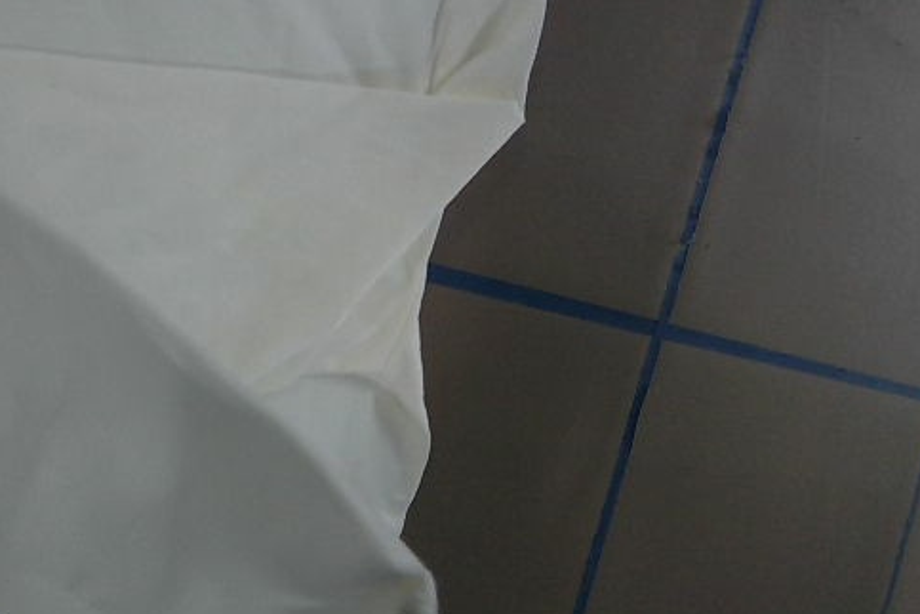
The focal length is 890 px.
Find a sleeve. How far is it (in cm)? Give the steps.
Pixel: (494, 6)
Endpoints: (441, 4), (541, 25)
Apparent size = sqrt((541 - 441)^2 + (25 - 4)^2) = 102 px
Physical size ≈ 5.0 cm
Distance from the camera = focal length * physical size / apparent size = 890 * 5.0 / 102 = 43.6 cm
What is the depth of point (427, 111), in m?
0.403
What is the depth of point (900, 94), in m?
0.658
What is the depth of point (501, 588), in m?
0.498
